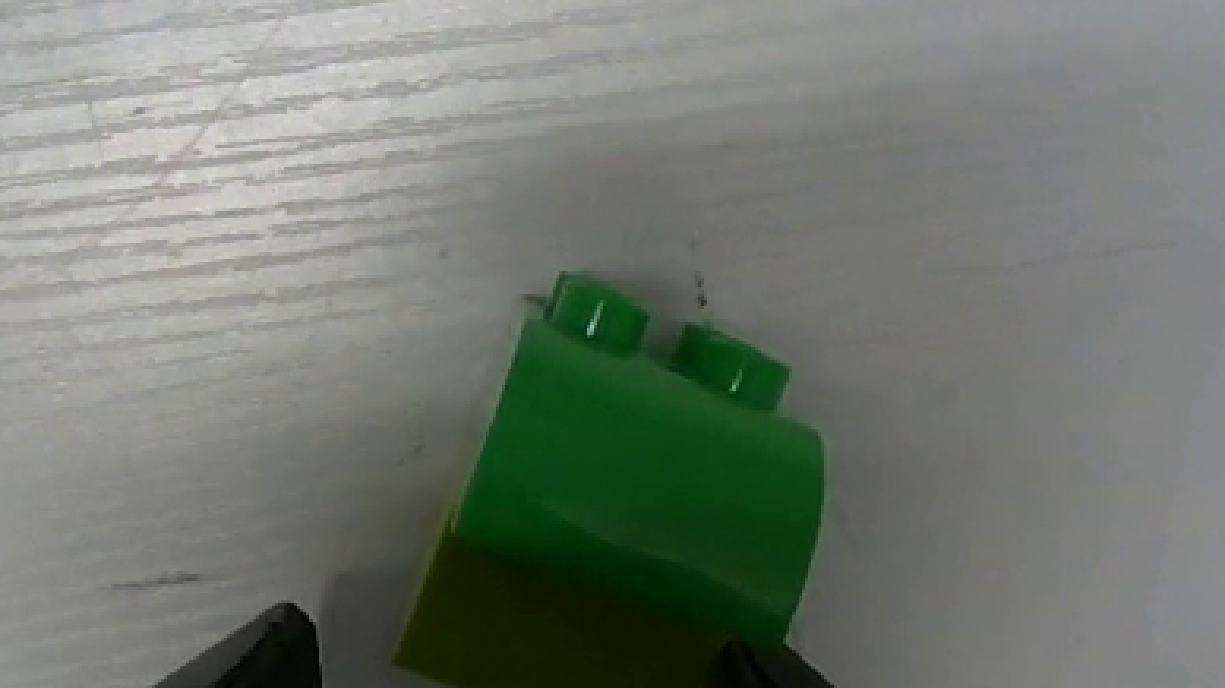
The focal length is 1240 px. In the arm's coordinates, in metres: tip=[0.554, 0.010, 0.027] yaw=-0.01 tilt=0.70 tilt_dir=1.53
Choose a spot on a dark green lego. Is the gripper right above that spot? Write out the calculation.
Dark green lego: at (636, 522)
Going straight down, the gripper lands at: (510, 638)
Gap right in the picture: about 0.012 m
Gap up in the picture: about 0.021 m
Picture right, in the arm's axes = (cos(yaw), sin(yaw)) = (cos(-0.01), sin(-0.01)) = (1.000, -0.010)
Picture up, in the arm's axes = (-sin(yaw), cos(yaw)) = (0.010, 1.000)
Move = gap right * picture right + gap up * picture up = 0.012 * (1.000, -0.010) + 0.021 * (0.010, 1.000) = (0.012, 0.021) m
New position = tip + move = (0.554, 0.010) + (0.012, 0.021) = (0.566, 0.031) m
Length of the move = sqrt(0.012^2 + 0.021^2) = 0.024 m
Lined up (within 0.02 m)? 0.024 >= 0.02, so no
